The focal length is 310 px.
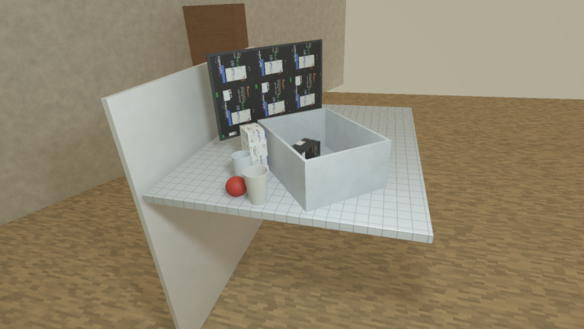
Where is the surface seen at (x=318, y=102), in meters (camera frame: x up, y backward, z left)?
(0.296, -1.505, -0.127)

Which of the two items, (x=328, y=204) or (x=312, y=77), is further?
(x=312, y=77)

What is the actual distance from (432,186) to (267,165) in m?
1.954

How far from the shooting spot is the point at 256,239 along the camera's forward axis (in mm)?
2129

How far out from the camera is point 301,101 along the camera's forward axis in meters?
1.441

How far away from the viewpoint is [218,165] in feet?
4.066

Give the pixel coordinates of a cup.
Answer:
[257, 183]

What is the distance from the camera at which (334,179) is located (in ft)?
3.064

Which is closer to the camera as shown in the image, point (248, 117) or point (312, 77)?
point (248, 117)

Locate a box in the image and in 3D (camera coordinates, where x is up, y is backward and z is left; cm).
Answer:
(255,143), at (7.4, -109.2, 12.9)

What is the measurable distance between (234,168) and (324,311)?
0.984 m

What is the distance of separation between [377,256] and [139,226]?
169.2cm

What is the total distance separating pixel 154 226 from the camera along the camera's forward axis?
115.5 cm

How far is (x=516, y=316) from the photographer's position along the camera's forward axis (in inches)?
60.63

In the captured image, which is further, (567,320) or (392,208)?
(567,320)

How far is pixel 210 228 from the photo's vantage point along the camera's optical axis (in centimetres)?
155.9

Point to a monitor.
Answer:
(264,83)

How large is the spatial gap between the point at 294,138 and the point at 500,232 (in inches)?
66.69

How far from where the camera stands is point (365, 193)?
1015mm

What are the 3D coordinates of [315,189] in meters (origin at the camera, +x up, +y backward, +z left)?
(-0.074, -0.918, -0.070)
